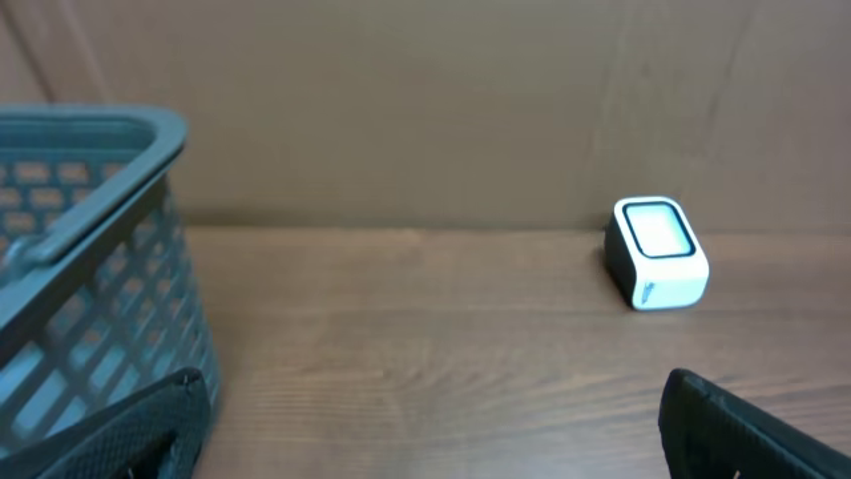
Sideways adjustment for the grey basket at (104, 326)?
left 0.184 m
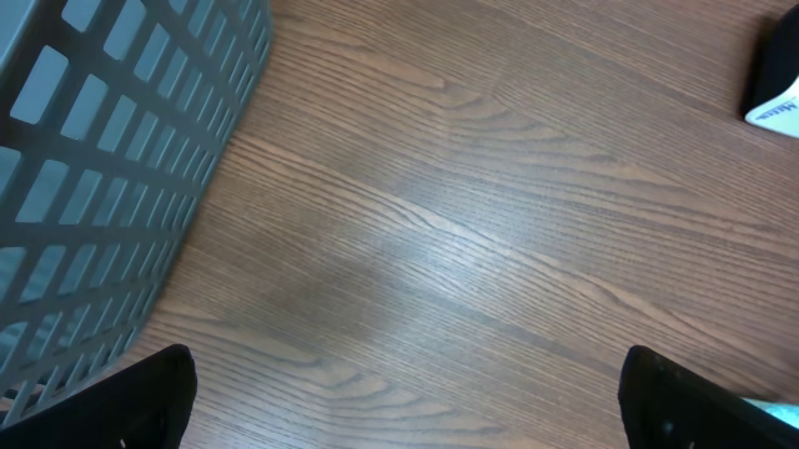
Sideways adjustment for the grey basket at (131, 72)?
left 0.119 m
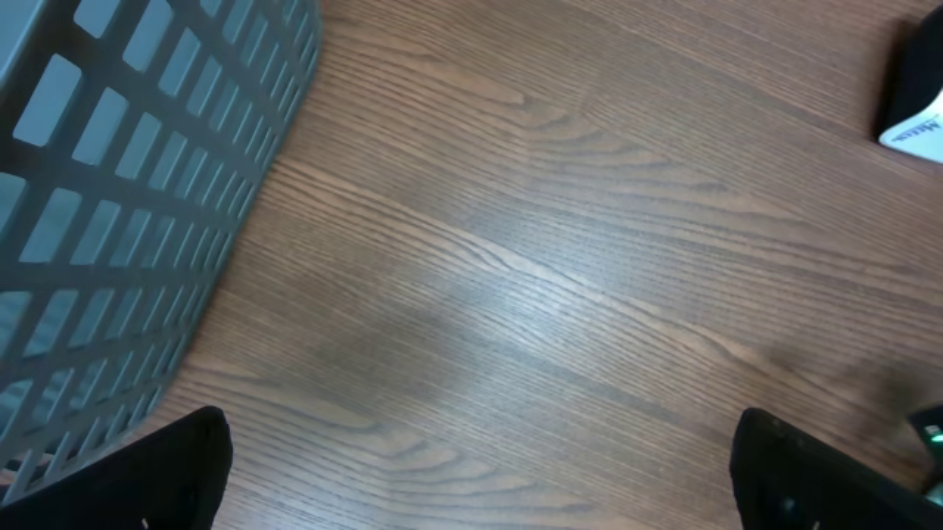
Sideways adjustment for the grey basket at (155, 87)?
left 0.119 m
